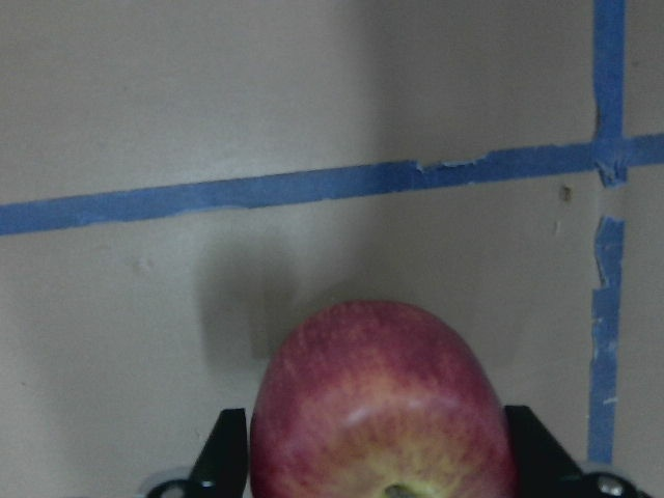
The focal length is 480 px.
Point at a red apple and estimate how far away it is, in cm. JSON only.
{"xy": [379, 405], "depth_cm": 12.2}
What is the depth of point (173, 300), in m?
0.167
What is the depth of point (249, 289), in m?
0.167
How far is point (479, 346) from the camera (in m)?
0.175
